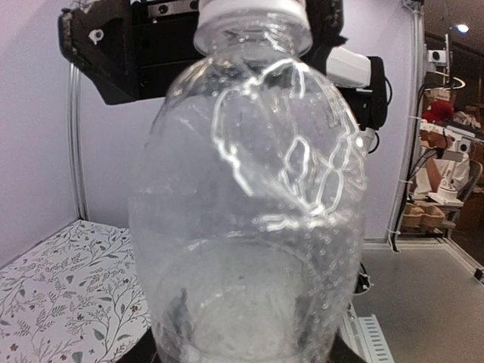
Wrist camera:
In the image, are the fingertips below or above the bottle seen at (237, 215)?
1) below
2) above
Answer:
1
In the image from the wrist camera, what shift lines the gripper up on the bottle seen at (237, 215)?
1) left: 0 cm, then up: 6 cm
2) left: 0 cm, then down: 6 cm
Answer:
1
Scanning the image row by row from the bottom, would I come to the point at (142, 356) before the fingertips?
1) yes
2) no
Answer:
1
